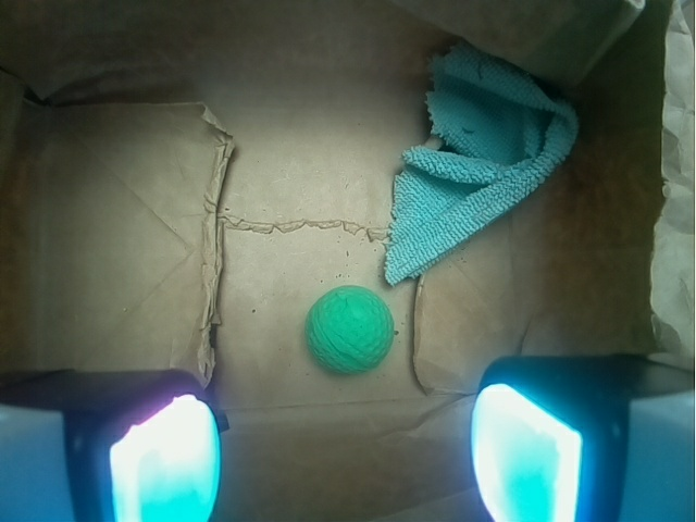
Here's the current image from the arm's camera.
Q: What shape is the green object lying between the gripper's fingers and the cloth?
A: It is round, like a ball.
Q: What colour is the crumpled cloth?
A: Teal blue
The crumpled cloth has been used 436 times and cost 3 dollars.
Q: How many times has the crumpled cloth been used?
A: The cloth has been used 436 times.
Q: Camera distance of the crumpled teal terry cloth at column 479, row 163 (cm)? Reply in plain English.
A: Along the camera's viewing axis, the crumpled teal terry cloth at column 479, row 163 is 16.3 centimeters out.
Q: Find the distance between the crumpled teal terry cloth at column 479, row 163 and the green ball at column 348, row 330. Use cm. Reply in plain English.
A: Going straight from the crumpled teal terry cloth at column 479, row 163 to the green ball at column 348, row 330 covers 9.7 centimeters.
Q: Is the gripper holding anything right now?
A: No, nothing
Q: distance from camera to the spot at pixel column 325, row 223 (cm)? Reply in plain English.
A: Seen from the camera, the spot at pixel column 325, row 223 lies at a depth of 19.3 centimeters.
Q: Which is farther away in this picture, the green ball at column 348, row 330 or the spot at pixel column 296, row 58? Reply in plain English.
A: Checking the green ball at column 348, row 330 against the spot at pixel column 296, row 58, the farther from the camera turns out to be the spot at pixel column 296, row 58.
